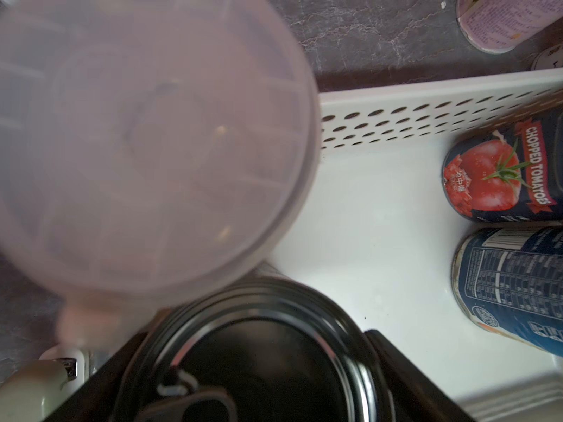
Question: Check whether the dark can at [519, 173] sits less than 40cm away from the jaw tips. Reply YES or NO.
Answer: YES.

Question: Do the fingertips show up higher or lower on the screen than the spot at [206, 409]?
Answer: Higher.

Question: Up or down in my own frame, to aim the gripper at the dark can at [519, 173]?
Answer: Up.

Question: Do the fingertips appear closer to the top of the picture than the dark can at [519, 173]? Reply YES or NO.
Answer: NO.

